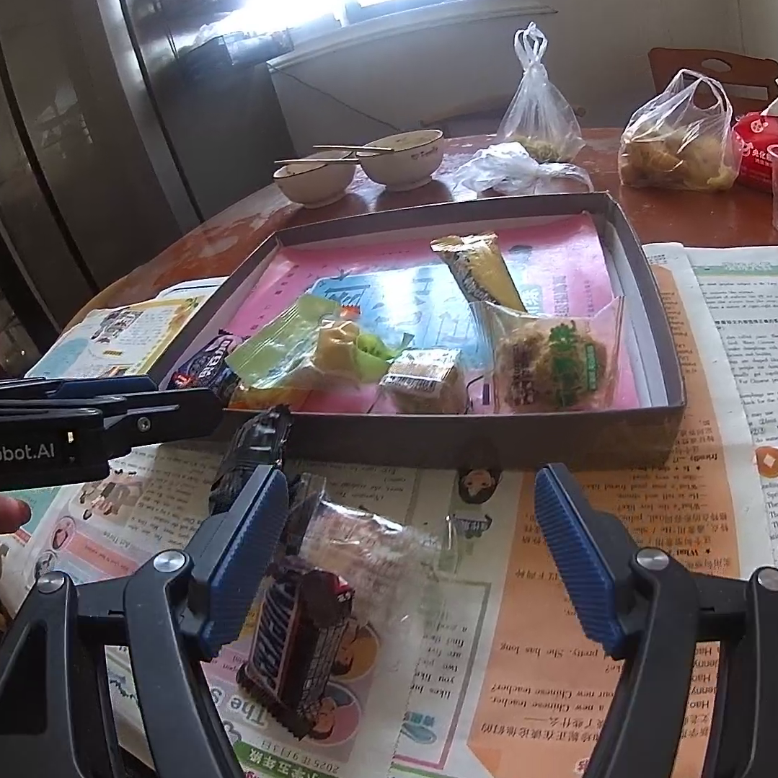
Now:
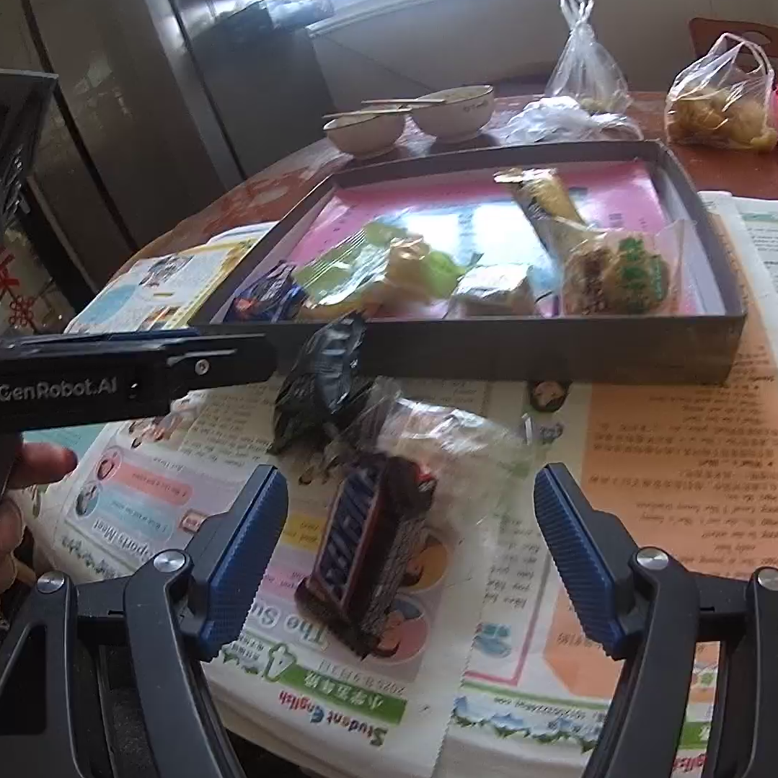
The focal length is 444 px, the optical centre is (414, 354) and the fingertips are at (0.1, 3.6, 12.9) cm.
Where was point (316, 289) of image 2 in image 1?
[248, 372]
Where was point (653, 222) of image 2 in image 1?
[598, 286]
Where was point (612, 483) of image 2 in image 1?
[539, 578]
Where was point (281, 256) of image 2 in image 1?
[221, 325]
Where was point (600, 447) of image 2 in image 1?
[528, 540]
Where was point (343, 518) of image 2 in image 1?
[268, 622]
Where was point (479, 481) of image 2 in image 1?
[400, 585]
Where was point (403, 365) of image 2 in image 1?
[333, 453]
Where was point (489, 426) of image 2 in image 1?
[408, 533]
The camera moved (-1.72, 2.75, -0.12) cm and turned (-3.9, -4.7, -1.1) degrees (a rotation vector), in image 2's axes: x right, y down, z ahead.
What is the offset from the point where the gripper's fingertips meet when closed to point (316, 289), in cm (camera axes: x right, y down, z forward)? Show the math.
Match in image 1: (248, 372)
Lens distortion: small
Corrected for the turn = (248, 372) rotated by (3.9, 4.7, 1.1) degrees = (288, 339)
Parallax in y = 339 - 289 = 50 px
Pixels from centre = 339 - 354 = -15 px
Depth = (focal length × move down - pixels from centre × move ahead) / parallax = (444 × 2.75 - (-15) × (-0.12)) / 50 = (1221 - 1.8) / 50 = 1219.2 / 50 = 24.4 cm
Right of the camera ≈ -5.5 cm
Down from the camera ≈ -3.7 cm
Offset = (right, down, depth) - fingertips = (-5.5, -3.7, 24.4) - (0.1, 3.6, 12.9) = (-5.6, -7.3, 11.5) cm
Is that point where the fingertips would close? no
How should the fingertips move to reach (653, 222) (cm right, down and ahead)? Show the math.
Match in image 1: (598, 286)
Lens distortion: too large to triangulate
Estimated depth ≈ 25.1 cm
Right of the camera ≈ 15.7 cm
Down from the camera ≈ -8.7 cm
Offset = (right, down, depth) - fingertips = (15.7, -8.7, 25.1) - (0.1, 3.6, 12.9) = (15.6, -12.3, 12.2) cm
Is that point where the fingertips would close? no
